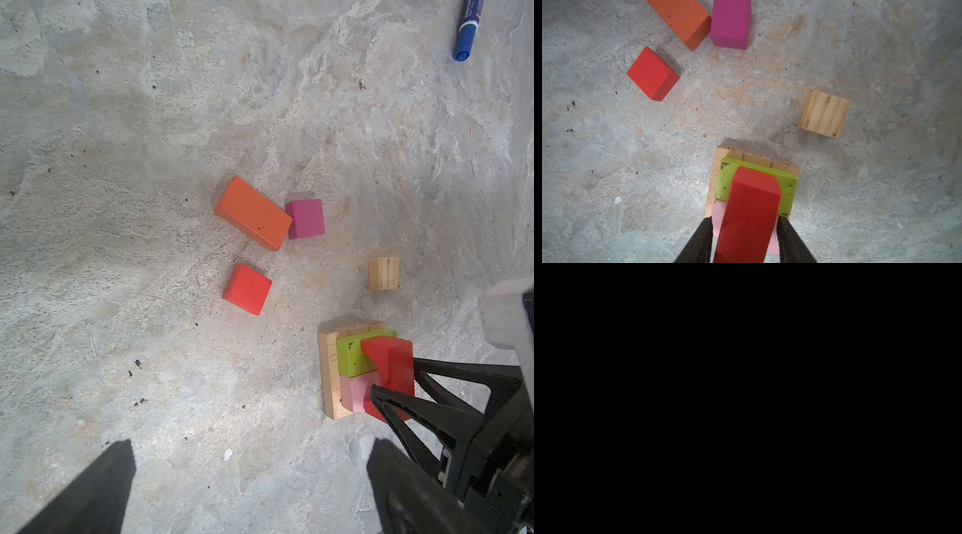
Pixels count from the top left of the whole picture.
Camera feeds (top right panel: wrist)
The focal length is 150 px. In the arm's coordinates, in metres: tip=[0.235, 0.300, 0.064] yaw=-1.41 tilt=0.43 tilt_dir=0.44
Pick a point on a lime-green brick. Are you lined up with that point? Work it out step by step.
Lime-green brick: pixel (725, 182)
Spot straight below the gripper: (742, 226)
Gap right in the picture ≈ -0.016 m
Gap up in the picture ≈ 0.021 m
Picture right, in the arm's axes = (cos(yaw), sin(yaw)) = (cos(-1.41), sin(-1.41)) = (0.160, -0.987)
Picture up, in the arm's axes = (-sin(yaw), cos(yaw)) = (0.987, 0.160)
Move = gap right × picture right + gap up × picture up = -0.016 × (0.160, -0.987) + 0.021 × (0.987, 0.160) = (0.018, 0.019) m
Goal = tip + move = (0.235, 0.300) + (0.018, 0.019) = (0.253, 0.319) m
Distance to move = √(0.018² + 0.019²) = 0.026 m
Lined up (within 0.02 m)? 0.026 ≥ 0.02, so no
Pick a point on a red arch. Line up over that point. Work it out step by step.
Red arch: pixel (750, 216)
Spot straight below the gripper: (742, 226)
Gap right in the picture ≈ 0.006 m
Gap up in the picture ≈ 0.012 m
Picture right, in the arm's axes = (cos(yaw), sin(yaw)) = (cos(-1.41), sin(-1.41)) = (0.160, -0.987)
Picture up, in the arm's axes = (-sin(yaw), cos(yaw)) = (0.987, 0.160)
Move = gap right × picture right + gap up × picture up = 0.006 × (0.160, -0.987) + 0.012 × (0.987, 0.160) = (0.013, -0.004) m
Goal = tip + move = (0.235, 0.300) + (0.013, -0.004) = (0.248, 0.296) m
Distance to move = √(0.013² + (-0.004)²) = 0.014 m
Lined up before the move (within 0.02 m)? 0.014 < 0.02, so yes
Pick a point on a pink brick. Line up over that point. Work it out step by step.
Pink brick: pixel (718, 216)
Spot straight below the gripper: (742, 226)
Gap right in the picture ≈ -0.022 m
Gap up in the picture ≈ -0.006 m (as if seen from straight overhead; perspective puts the point's pixel above the landing spot)
Picture right, in the arm's axes = (cos(yaw), sin(yaw)) = (cos(-1.41), sin(-1.41)) = (0.160, -0.987)
Picture up, in the arm's axes = (-sin(yaw), cos(yaw)) = (0.987, 0.160)
Move = gap right × picture right + gap up × picture up = -0.022 × (0.160, -0.987) + (-0.006) × (0.987, 0.160) = (-0.009, 0.021) m
Goal = tip + move = (0.235, 0.300) + (-0.009, 0.021) = (0.226, 0.321) m
Distance to move = √((-0.009)² + 0.021²) = 0.023 m
Lined up before the move (within 0.02 m)? 0.023 ≥ 0.02, so no
